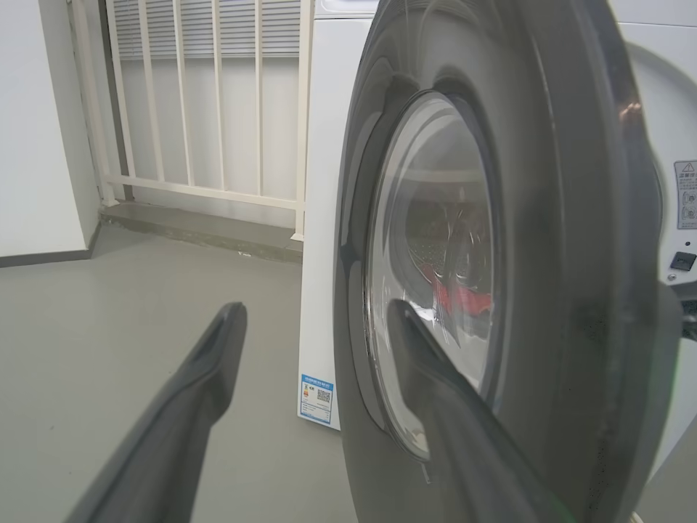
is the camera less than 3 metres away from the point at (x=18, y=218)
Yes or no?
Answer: yes
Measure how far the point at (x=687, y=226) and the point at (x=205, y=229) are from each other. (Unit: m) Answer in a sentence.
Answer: That's roughly 1.59 metres.
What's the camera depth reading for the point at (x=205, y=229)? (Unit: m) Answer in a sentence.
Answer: The camera is 1.61 metres from the point at (x=205, y=229).
